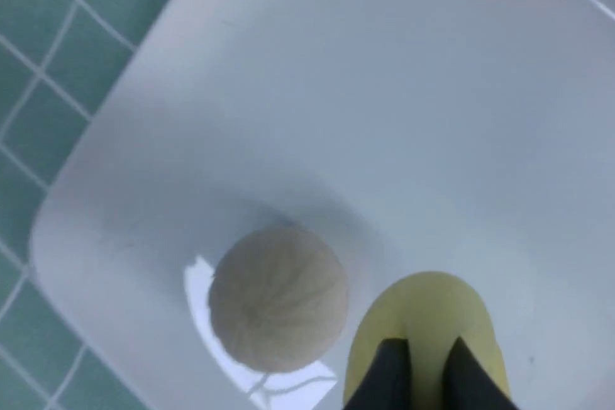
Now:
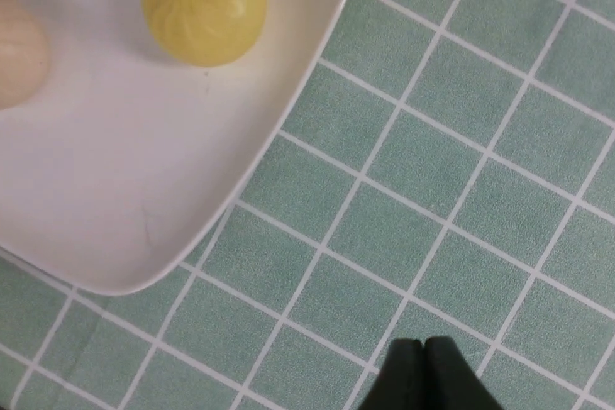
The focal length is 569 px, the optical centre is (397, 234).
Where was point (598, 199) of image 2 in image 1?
out of view
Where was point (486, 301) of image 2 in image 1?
out of view
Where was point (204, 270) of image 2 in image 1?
out of view
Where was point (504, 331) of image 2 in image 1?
out of view
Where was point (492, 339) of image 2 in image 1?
out of view
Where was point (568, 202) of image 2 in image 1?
out of view
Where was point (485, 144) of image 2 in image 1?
out of view
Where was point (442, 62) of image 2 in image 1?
out of view
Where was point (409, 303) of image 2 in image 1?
out of view
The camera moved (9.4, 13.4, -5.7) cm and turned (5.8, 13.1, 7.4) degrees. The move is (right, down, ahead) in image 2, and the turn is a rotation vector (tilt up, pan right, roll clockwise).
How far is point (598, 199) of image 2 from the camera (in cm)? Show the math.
Same point in image 1: out of view, so can't triangulate
Depth ≈ 27.8 cm
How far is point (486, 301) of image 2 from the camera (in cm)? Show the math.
Same point in image 1: out of view, so can't triangulate
Depth ≈ 28.0 cm
